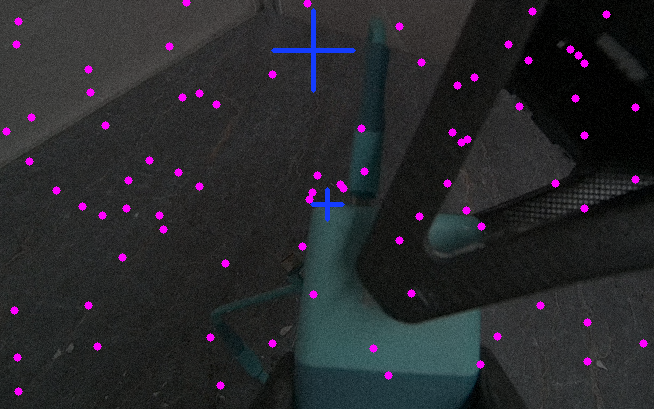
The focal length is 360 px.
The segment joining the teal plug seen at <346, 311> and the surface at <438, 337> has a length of 2.0 centimeters.
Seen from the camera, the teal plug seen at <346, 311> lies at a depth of 8.0 centimeters.
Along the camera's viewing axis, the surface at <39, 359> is 29.1 centimeters out.
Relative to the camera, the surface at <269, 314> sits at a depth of 29.0 centimeters.
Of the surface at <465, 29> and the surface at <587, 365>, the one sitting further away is the surface at <587, 365>.
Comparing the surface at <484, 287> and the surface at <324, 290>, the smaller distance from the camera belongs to the surface at <484, 287>.
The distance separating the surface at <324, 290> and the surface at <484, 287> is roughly 3.4 centimeters.
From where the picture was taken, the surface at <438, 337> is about 7.7 centimeters away.
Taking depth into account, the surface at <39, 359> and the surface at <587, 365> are 37.8 centimeters apart.
